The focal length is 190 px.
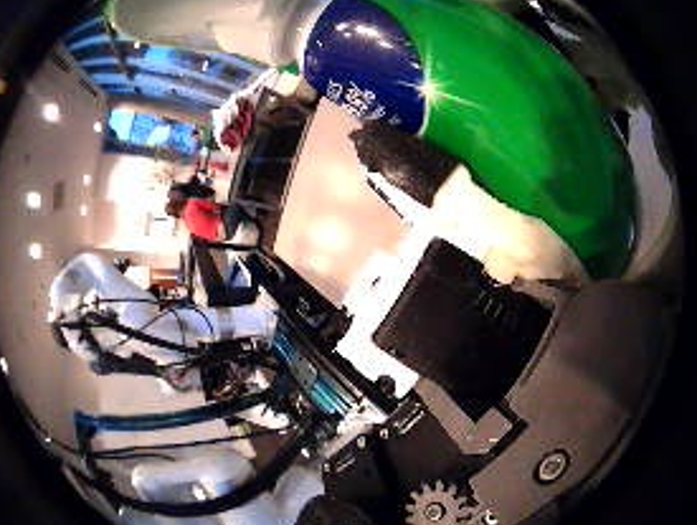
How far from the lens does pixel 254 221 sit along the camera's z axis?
2067 mm

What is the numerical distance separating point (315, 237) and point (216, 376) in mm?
584

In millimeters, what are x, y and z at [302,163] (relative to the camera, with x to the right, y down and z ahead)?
(-153, -336, 591)

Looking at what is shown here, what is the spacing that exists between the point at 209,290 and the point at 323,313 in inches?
19.57

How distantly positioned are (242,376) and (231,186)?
126.8cm

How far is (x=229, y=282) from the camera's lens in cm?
113.7

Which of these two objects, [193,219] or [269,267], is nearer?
[269,267]

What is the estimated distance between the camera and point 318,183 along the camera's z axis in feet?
1.75

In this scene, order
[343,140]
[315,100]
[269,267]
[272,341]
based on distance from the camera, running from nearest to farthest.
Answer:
[343,140] < [272,341] < [269,267] < [315,100]

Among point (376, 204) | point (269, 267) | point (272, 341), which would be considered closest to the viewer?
point (376, 204)

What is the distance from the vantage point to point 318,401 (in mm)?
434

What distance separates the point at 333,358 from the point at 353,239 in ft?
0.94

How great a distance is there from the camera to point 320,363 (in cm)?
43.4

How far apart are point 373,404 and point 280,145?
2.43m

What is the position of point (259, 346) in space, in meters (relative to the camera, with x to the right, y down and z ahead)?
(-0.290, 0.282, 0.571)

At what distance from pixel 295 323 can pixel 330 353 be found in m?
0.13

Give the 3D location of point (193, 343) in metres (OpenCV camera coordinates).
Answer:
(-0.410, 0.226, 0.398)

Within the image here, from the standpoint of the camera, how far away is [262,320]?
54.1cm

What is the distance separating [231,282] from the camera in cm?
114.3

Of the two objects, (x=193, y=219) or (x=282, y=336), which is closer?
(x=282, y=336)

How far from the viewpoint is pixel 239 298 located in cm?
73.0

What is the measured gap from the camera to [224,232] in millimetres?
1877

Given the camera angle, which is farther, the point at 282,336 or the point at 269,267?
the point at 269,267
